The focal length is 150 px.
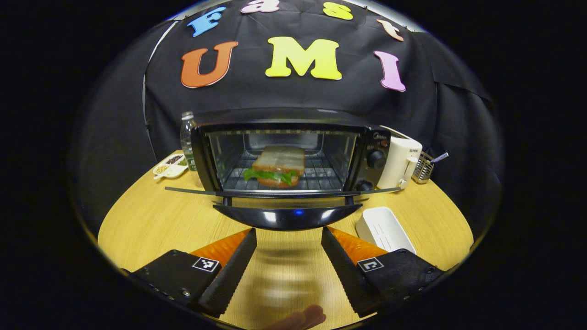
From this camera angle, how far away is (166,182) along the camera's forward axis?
0.319 m

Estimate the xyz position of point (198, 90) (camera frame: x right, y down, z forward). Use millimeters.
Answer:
(-421, -404, 469)

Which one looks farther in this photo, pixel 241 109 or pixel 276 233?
pixel 241 109

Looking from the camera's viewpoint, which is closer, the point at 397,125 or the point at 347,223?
the point at 347,223

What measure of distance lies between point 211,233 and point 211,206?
0.077 m

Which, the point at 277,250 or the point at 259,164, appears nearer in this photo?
the point at 277,250

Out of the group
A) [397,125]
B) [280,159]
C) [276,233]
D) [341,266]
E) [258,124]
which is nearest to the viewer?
[341,266]

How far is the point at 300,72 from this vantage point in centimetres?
48.4

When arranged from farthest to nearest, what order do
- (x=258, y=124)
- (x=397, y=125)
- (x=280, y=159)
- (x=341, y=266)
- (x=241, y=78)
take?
(x=397, y=125)
(x=241, y=78)
(x=280, y=159)
(x=258, y=124)
(x=341, y=266)

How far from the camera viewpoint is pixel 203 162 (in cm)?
21.2

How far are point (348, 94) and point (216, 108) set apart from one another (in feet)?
1.901

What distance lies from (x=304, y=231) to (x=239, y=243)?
0.153m

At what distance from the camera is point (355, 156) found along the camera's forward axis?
0.223 m

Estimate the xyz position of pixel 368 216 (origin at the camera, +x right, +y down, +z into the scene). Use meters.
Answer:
(0.136, 0.096, 0.223)

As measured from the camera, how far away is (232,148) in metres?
0.317

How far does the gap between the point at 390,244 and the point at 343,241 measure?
6.49 inches

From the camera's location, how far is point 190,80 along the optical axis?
431 mm

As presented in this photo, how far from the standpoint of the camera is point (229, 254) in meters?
0.086

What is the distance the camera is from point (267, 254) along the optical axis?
189 mm

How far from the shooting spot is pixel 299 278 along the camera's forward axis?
15.0 cm

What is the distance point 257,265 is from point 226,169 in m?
0.215

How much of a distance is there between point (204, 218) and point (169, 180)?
0.230m

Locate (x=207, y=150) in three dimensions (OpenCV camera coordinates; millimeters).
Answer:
(-137, -34, 208)
